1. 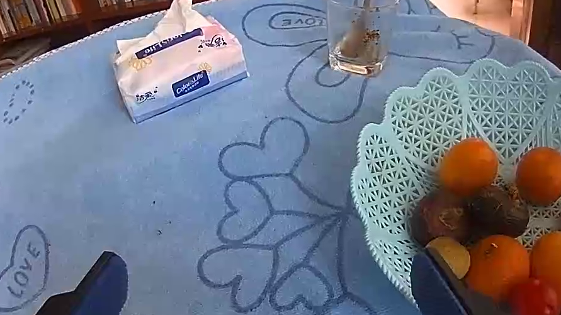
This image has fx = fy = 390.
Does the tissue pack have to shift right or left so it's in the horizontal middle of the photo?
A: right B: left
A
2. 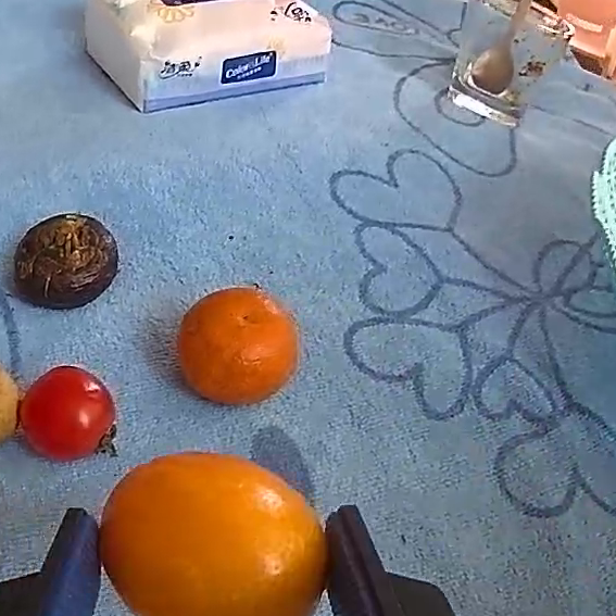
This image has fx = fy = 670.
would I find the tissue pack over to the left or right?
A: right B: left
B
